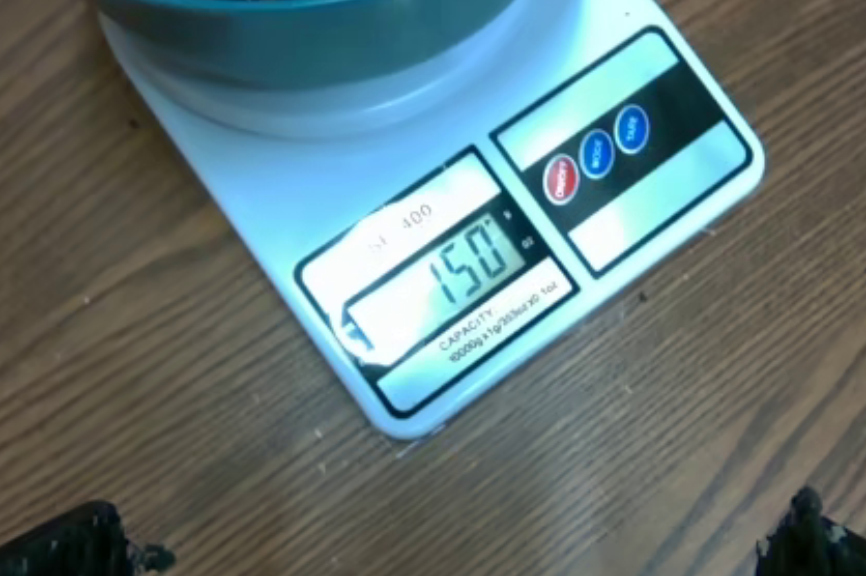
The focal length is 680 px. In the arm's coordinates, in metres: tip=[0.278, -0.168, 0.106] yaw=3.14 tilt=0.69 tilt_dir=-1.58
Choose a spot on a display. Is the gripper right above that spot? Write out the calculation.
Display: pixel (473, 260)
Spot straight below the gripper: (452, 501)
Offset right in the image ≈ 0.005 m
Offset up in the image ≈ 0.071 m
Image right, in the arm's axes = (cos(yaw), sin(yaw)) = (cos(3.14), sin(3.14)) = (-1.000, 0.002)
Image up, in the arm's axes = (-sin(yaw), cos(yaw)) = (-0.002, -1.000)
Move = offset right · image right + offset up · image up = 0.005 · (-1.000, 0.002) + 0.071 · (-0.002, -1.000) = (-0.005, -0.071) m
Goal = tip + move = (0.278, -0.168) + (-0.005, -0.071) = (0.273, -0.239) m
Length of the move = √((-0.005)² + (-0.071)²) = 0.071 m
Lined up (within 0.02 m)? 0.071 ≥ 0.02, so no
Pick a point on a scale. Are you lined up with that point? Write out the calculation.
Scale: pixel (454, 195)
Spot straight below the gripper: (452, 501)
Offset right in the image ≈ -0.001 m
Offset up in the image ≈ 0.091 m
Image right, in the arm's axes = (cos(yaw), sin(yaw)) = (cos(3.14), sin(3.14)) = (-1.000, 0.002)
Image up, in the arm's axes = (-sin(yaw), cos(yaw)) = (-0.002, -1.000)
Move = offset right · image right + offset up · image up = -0.001 · (-1.000, 0.002) + 0.091 · (-0.002, -1.000) = (0.001, -0.091) m
Goal = tip + move = (0.278, -0.168) + (0.001, -0.091) = (0.279, -0.259) m
Length of the move = √(0.001² + (-0.091)²) = 0.091 m
Lined up (within 0.02 m)? 0.091 ≥ 0.02, so no
